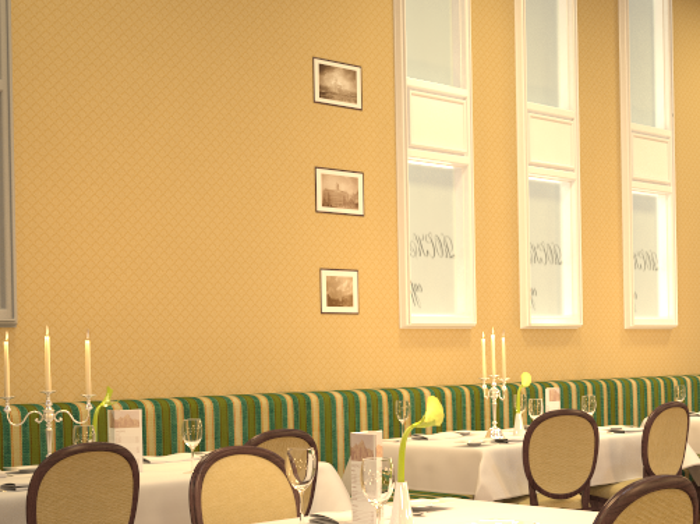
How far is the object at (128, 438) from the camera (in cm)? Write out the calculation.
Edge pixels: (138, 408), (138, 467)
True span ≈ 25.7 cm
Span in the image = 467 - 408 = 59 px
Focal length ≈ 1240 px
Depth = focal length * true span / span in the image = 1240 * 25.7 / 59 = 540.1 cm
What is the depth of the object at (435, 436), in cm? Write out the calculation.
Edge pixels: (411, 434), (463, 438)
True span ≈ 30.5 cm
Span in the image = sqrt((463 - 411)^2 + (438 - 434)^2) = 52 px
Depth = focal length * true span / span in the image = 1240 * 30.5 / 52 = 727.3 cm
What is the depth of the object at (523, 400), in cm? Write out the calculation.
Edge pixels: (526, 371), (517, 435)
True span ≈ 37.9 cm
Span in the image = sqrt((526 - 517)^2 + (435 - 371)^2) = 65 px
Depth = focal length * true span / span in the image = 1240 * 37.9 / 65 = 723.0 cm
